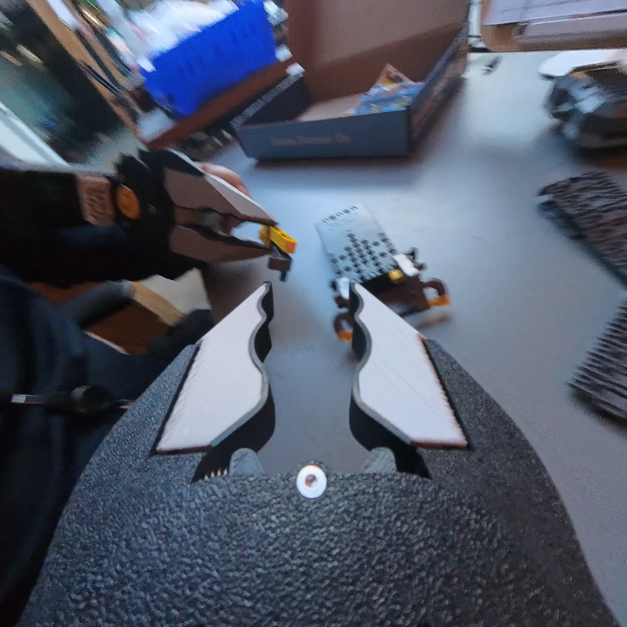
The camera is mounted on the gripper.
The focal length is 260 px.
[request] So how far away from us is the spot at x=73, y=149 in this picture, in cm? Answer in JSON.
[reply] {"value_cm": 443.1}
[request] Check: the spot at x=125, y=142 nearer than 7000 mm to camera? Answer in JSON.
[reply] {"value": true}
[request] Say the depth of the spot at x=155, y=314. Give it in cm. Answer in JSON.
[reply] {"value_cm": 94.8}
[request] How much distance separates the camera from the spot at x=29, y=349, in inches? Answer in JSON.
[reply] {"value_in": 9.5}
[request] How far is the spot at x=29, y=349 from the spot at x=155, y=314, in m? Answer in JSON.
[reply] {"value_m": 0.772}
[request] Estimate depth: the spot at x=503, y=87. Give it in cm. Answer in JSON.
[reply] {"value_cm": 36.0}
